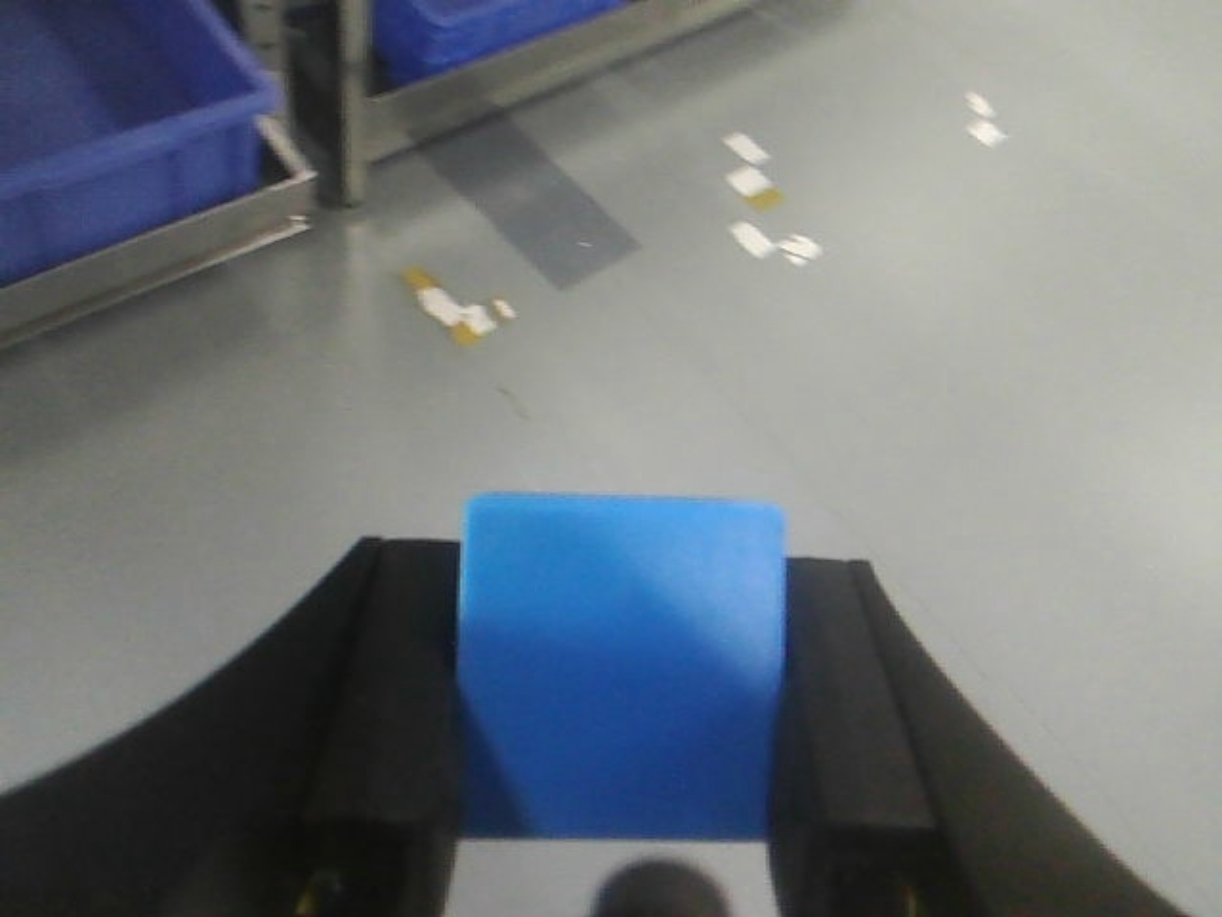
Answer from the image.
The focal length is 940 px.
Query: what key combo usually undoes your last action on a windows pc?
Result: ctrl+z
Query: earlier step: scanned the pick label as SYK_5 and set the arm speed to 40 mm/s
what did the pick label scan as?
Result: SYK_5
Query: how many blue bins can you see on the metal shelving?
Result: there are two blue bins in view.
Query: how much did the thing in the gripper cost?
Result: can't tell from the photo
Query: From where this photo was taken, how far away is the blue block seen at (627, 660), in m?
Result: 0.099
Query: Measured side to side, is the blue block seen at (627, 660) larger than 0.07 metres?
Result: No
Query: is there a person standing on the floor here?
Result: no, nobody's in view
